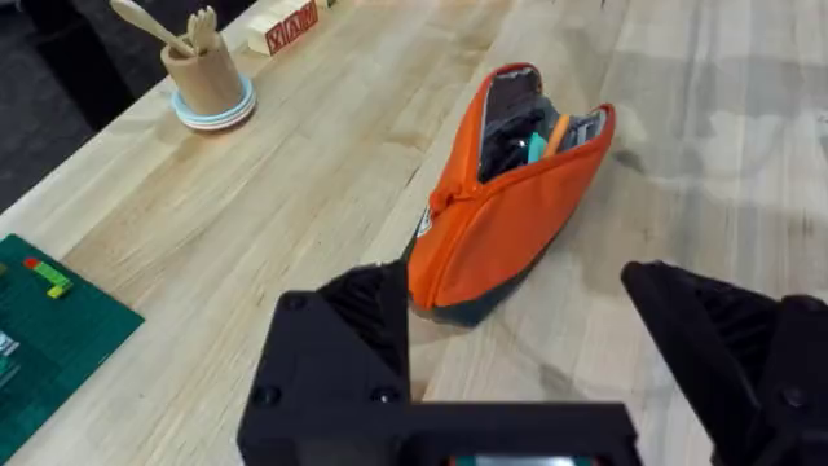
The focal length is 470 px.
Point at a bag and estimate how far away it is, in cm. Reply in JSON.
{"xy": [505, 220], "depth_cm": 32.1}
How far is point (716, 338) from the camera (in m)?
0.125
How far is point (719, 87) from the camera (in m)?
0.517
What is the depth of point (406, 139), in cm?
47.2
